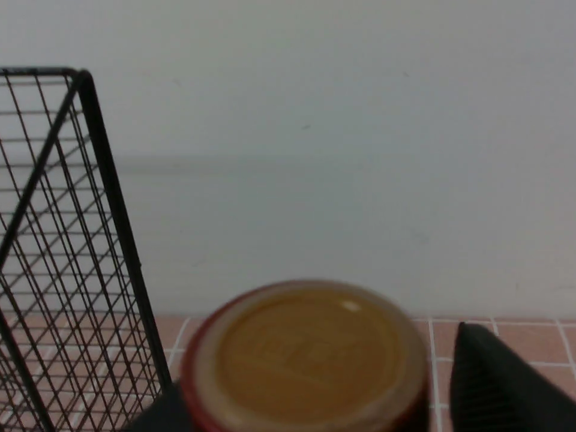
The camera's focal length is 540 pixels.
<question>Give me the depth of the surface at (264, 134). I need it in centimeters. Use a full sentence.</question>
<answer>The surface at (264, 134) has a depth from the camera of 38.7cm.</answer>
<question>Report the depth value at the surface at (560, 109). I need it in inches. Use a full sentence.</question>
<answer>The surface at (560, 109) appears at a camera distance of 13.6in.</answer>
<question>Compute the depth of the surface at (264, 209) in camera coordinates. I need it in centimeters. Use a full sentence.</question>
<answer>The range from the camera to the surface at (264, 209) is 42.8cm.</answer>
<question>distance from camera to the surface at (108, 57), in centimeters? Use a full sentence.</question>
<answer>The depth of the surface at (108, 57) is 37.0cm.</answer>
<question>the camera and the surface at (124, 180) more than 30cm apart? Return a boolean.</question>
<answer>true</answer>
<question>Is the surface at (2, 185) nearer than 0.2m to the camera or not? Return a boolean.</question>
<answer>false</answer>
